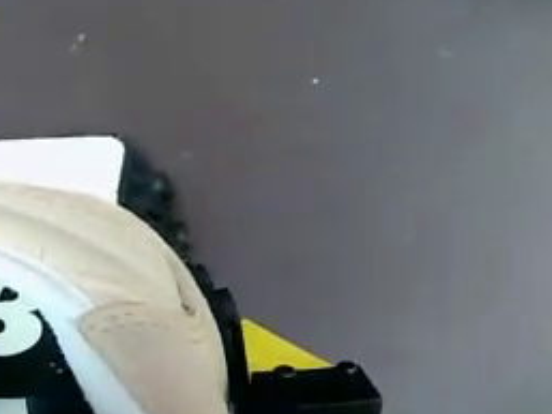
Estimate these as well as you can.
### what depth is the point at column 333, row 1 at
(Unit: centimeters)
roughly 15.7 cm

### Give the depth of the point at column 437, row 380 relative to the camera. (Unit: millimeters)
roughly 224 mm

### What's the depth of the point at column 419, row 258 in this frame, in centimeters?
roughly 19.7 cm

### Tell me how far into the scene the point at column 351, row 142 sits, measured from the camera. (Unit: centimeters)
roughly 17.2 cm

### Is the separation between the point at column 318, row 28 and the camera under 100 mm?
no

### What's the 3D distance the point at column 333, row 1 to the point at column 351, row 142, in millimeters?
roughly 54 mm

